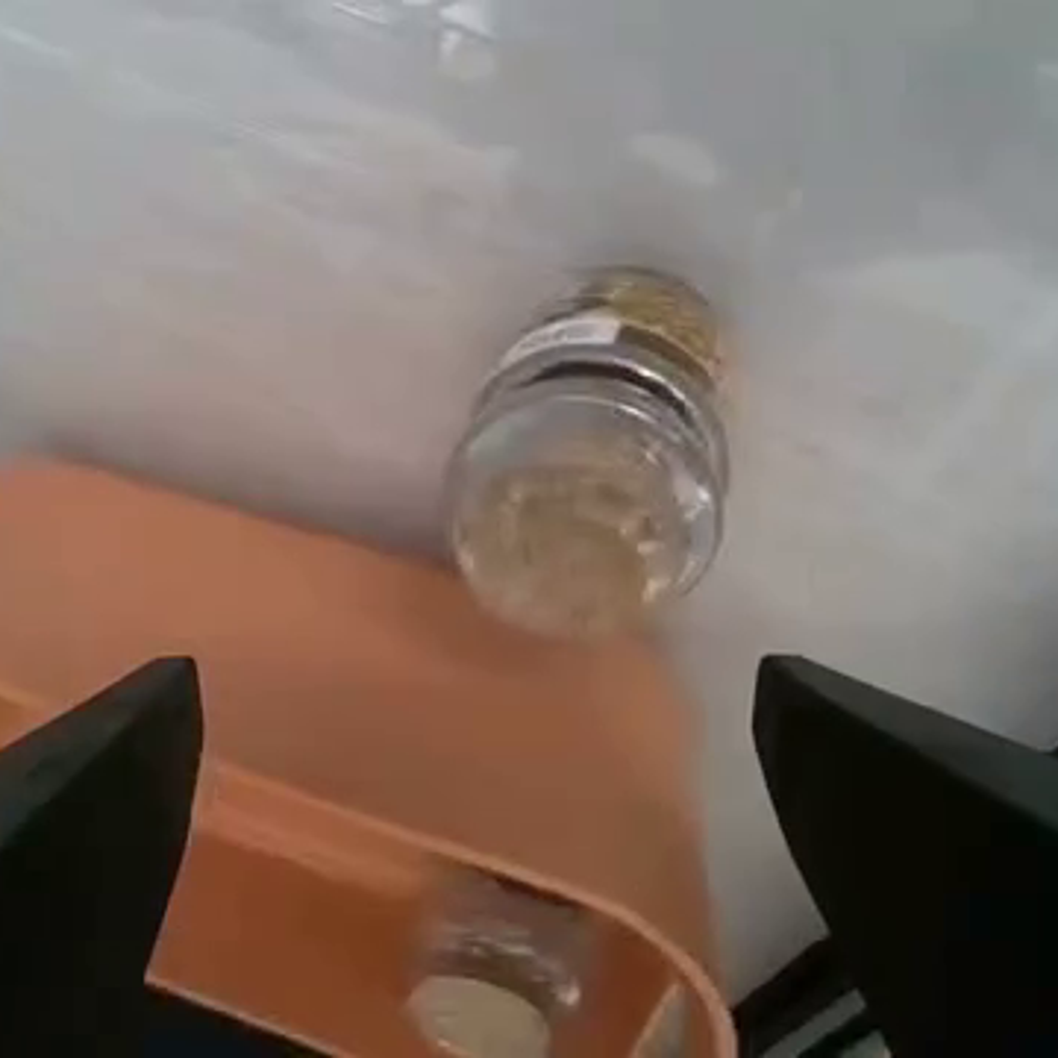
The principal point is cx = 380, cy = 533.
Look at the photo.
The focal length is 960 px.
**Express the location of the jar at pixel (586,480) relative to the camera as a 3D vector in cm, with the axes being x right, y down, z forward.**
(2.5, -0.7, 12.4)

